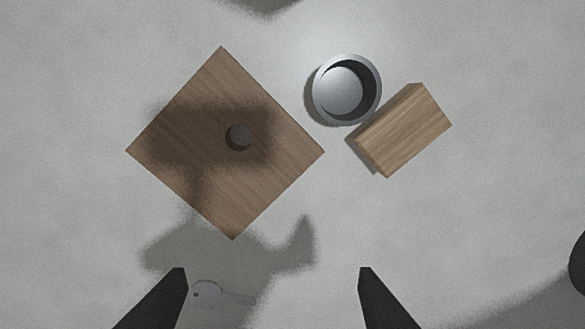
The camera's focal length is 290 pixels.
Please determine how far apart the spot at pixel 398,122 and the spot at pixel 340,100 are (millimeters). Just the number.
41
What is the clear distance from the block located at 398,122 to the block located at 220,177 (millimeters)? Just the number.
20
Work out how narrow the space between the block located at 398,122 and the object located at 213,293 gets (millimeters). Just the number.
141
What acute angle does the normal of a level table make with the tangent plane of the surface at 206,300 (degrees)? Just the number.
90
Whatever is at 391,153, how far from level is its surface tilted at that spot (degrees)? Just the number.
0
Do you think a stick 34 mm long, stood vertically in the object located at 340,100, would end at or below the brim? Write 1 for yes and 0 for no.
0
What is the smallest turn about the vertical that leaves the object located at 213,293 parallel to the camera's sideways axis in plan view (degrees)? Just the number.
13
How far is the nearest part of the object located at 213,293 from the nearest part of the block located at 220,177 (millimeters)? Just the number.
49
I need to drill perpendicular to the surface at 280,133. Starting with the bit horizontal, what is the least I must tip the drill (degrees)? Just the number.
90
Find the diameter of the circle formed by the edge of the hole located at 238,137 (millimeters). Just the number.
18
